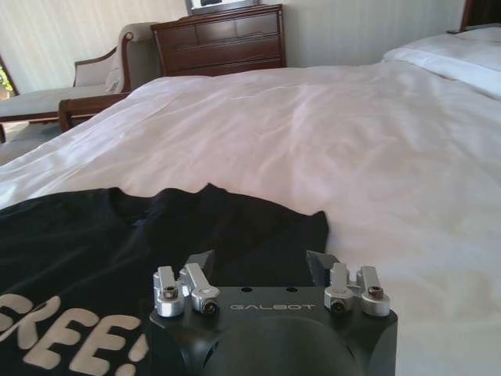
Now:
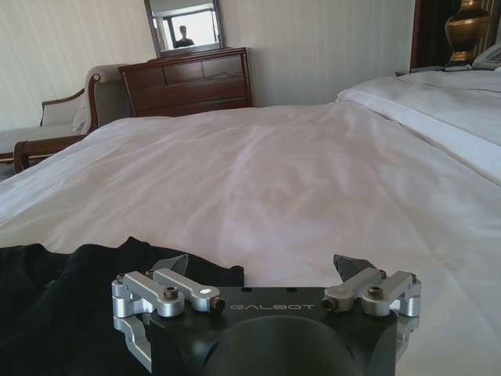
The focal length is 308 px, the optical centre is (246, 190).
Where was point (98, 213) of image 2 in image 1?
[165, 163]
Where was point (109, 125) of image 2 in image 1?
[150, 84]
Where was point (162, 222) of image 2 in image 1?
[232, 172]
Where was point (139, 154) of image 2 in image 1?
[190, 110]
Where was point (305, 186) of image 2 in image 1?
[373, 142]
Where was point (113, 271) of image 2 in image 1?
[198, 214]
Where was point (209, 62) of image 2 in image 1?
[243, 20]
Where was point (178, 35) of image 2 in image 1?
out of view
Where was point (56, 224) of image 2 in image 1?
[128, 172]
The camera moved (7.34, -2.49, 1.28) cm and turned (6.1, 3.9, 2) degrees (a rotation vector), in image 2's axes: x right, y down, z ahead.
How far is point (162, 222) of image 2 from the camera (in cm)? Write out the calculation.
Same point in image 1: (232, 172)
Lens distortion: small
With the camera's turn undone = (232, 172) rotated by (-6.1, -3.9, -2) degrees = (211, 206)
Disparity in x = 211 - 162 = 49 px
Pixels from centre = 211 - 246 = -35 px
Depth = (focal length · move right - pixels from centre · move ahead) / disparity = (308 · 7.34 - (-35) · 1.28) / 49 = (2260.72 - (-44.8)) / 49 = 2305.52 / 49 = 47.1 cm
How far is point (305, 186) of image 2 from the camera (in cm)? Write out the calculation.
Same point in image 1: (373, 142)
Lens distortion: small
With the camera's turn undone = (373, 142) rotated by (-6.1, -3.9, -2) degrees = (347, 172)
Disparity in x = 347 - 305 = 42 px
Pixels from centre = 347 - 246 = 101 px
Depth = (focal length · move right - pixels from centre · move ahead) / disparity = (308 · 7.34 - 101 · 1.28) / 42 = (2260.72 - 129.28) / 42 = 2131.44 / 42 = 50.7 cm
